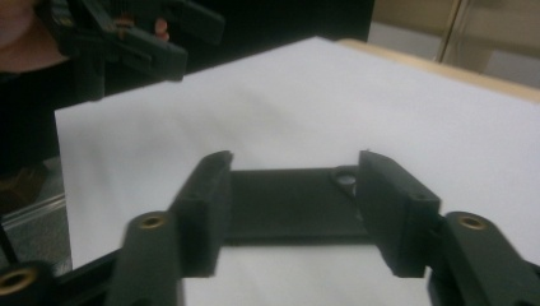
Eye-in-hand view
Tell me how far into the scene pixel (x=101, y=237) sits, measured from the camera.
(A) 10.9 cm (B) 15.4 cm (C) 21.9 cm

(C)

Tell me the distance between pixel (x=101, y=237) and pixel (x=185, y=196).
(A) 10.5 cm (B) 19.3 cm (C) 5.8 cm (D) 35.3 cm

(B)

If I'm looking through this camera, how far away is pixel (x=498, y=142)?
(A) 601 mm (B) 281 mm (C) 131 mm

(B)

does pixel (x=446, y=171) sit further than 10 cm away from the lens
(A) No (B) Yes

(B)

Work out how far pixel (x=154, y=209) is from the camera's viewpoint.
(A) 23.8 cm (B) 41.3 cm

(A)

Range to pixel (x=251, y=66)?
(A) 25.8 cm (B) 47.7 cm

(B)

